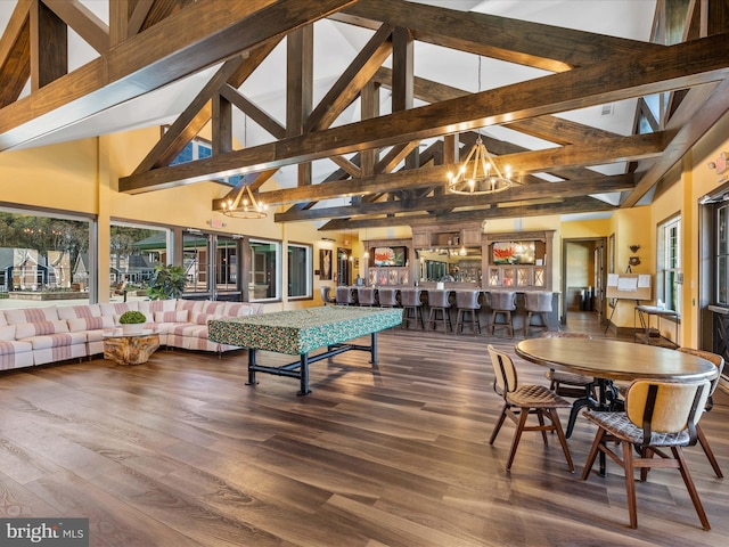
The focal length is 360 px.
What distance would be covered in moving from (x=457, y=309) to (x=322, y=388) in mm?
5106

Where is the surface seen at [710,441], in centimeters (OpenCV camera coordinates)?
(279, 135, 294)

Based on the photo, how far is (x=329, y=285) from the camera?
41.5ft

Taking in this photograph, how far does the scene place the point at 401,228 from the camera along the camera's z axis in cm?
1120

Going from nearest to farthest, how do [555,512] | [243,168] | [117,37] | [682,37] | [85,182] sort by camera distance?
[555,512] → [117,37] → [682,37] → [243,168] → [85,182]

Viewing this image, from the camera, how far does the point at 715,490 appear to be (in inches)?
90.0

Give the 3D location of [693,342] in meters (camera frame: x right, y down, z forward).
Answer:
(4.33, 0.91, 4.81)

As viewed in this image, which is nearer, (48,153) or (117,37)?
(117,37)

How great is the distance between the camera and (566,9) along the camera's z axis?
406 cm

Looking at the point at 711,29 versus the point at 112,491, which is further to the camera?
the point at 711,29

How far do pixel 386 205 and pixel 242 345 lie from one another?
590 centimetres

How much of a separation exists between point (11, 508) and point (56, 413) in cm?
172

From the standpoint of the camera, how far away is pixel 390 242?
36.9ft

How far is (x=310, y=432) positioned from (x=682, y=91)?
5152 millimetres

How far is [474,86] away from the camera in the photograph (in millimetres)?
6047

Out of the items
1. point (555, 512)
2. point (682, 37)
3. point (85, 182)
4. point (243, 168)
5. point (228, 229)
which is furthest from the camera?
point (228, 229)

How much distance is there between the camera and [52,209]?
6.02 m

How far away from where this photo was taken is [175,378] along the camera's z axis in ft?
15.4

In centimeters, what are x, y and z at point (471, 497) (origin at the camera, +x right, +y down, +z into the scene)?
(64, 135, 220)

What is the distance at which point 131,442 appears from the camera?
114 inches

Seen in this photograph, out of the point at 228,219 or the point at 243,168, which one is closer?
the point at 243,168

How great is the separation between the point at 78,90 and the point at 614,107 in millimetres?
6712

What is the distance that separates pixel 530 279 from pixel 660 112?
16.9 ft
